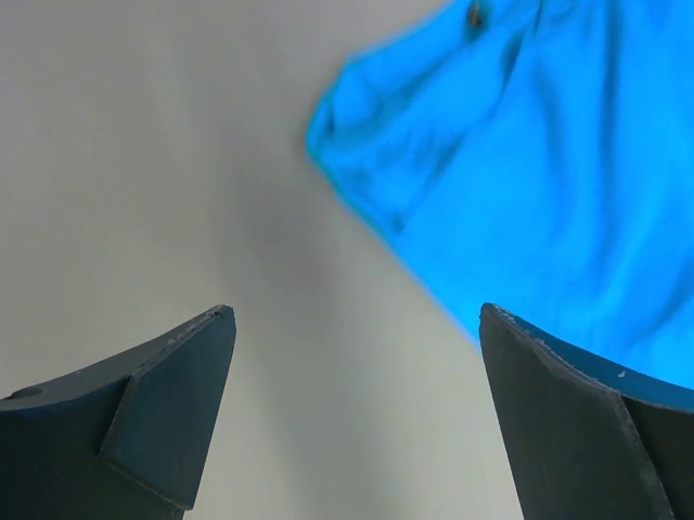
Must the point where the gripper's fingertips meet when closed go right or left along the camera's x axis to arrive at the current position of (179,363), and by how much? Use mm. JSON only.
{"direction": "left", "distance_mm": 44}

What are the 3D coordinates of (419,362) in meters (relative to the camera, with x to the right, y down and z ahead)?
(0.043, 0.066, 0.273)

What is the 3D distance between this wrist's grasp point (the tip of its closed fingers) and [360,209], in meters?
0.121

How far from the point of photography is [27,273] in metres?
0.279

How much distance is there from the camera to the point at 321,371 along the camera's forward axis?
0.277 metres

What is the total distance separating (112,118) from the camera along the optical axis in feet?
0.865

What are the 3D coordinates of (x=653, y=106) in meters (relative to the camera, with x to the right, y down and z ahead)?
(0.175, -0.090, 0.243)

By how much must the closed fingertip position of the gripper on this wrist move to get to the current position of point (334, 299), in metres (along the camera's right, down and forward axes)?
(-0.012, 0.006, 0.121)

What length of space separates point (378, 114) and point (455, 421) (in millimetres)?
202

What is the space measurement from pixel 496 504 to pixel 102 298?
297 millimetres

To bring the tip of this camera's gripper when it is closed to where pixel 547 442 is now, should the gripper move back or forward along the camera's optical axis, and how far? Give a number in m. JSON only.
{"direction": "back", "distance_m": 0.054}

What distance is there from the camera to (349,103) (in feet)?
0.824

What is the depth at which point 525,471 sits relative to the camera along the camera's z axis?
0.355ft

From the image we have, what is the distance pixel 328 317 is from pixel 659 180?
0.217 metres

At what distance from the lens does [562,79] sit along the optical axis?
243mm

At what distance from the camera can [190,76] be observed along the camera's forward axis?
25.9 centimetres

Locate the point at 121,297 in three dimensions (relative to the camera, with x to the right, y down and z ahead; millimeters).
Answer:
(-152, 24, 277)

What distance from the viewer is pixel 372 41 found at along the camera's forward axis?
25.1 cm

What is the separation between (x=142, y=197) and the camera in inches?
10.58

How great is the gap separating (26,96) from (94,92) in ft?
0.147
